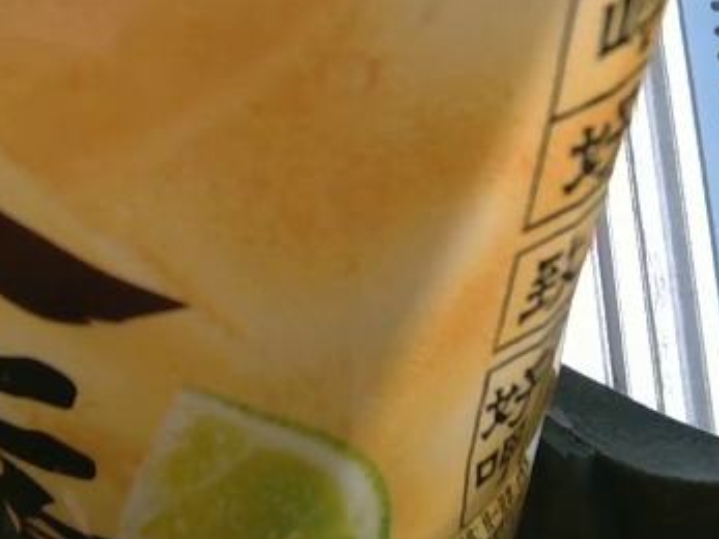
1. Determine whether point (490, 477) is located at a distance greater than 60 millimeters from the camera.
Yes
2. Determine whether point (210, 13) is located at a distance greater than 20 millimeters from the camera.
Yes
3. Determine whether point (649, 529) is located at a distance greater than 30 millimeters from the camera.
Yes
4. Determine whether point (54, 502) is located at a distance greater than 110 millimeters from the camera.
No
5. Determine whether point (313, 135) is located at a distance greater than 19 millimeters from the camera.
Yes
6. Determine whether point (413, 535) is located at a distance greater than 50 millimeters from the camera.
Yes
